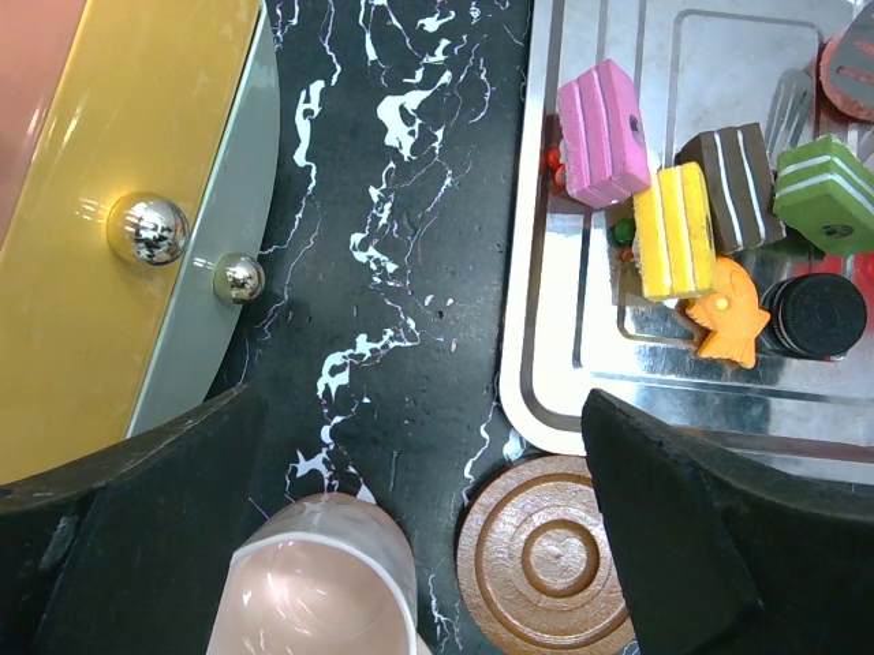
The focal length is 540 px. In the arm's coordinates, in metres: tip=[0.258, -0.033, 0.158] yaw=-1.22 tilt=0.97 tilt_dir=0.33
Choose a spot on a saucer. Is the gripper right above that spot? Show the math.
Saucer: at (546, 573)
Going straight down, the gripper lands at: (417, 392)
Gap right in the picture ≈ 0.069 m
Gap up in the picture ≈ -0.094 m
Picture right, in the arm's axes = (cos(yaw), sin(yaw)) = (cos(-1.22), sin(-1.22)) = (0.344, -0.939)
Picture up, in the arm's axes = (-sin(yaw), cos(yaw)) = (0.939, 0.344)
Move = gap right * picture right + gap up * picture up = 0.069 * (0.344, -0.939) + (-0.094) * (0.939, 0.344) = (-0.065, -0.097) m
New position = tip + move = (0.258, -0.033) + (-0.065, -0.097) = (0.193, -0.130) m
Length of the move = sqrt((-0.065)^2 + (-0.097)^2) = 0.117 m
Lined up (within 0.02 m)? 0.117 >= 0.02, so no
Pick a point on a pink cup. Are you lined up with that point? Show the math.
Pink cup: at (321, 580)
Going straight down, the gripper lands at: (417, 392)
Gap right in the picture ≈ -0.050 m
Gap up in the picture ≈ -0.099 m
Picture right, in the arm's axes = (cos(yaw), sin(yaw)) = (cos(-1.22), sin(-1.22)) = (0.344, -0.939)
Picture up, in the arm's axes = (-sin(yaw), cos(yaw)) = (0.939, 0.344)
Move = gap right * picture right + gap up * picture up = -0.050 * (0.344, -0.939) + (-0.099) * (0.939, 0.344) = (-0.110, 0.013) m
New position = tip + move = (0.258, -0.033) + (-0.110, 0.013) = (0.148, -0.020) m
Length of the move = sqrt((-0.110)^2 + 0.013^2) = 0.111 m
Lined up (within 0.02 m)? 0.111 >= 0.02, so no
